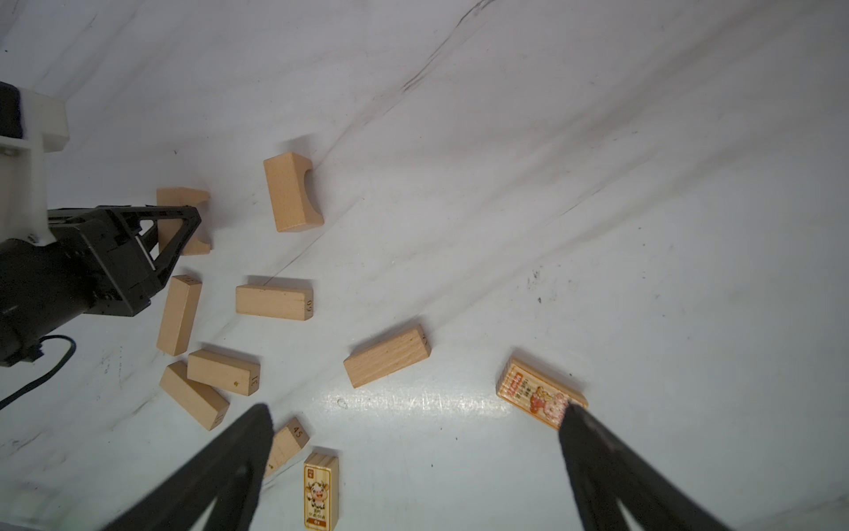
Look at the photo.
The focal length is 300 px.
If this photo were printed on thin paper and held up to a light, would the plain block at pixel (405,349) look to the left or right of the tan block at pixel (199,399) when seen from the back? left
Which side of the tan block at pixel (199,399) needs a block so the plain block at pixel (405,349) can't slide sideways into it, left or right, from the camera's view? right
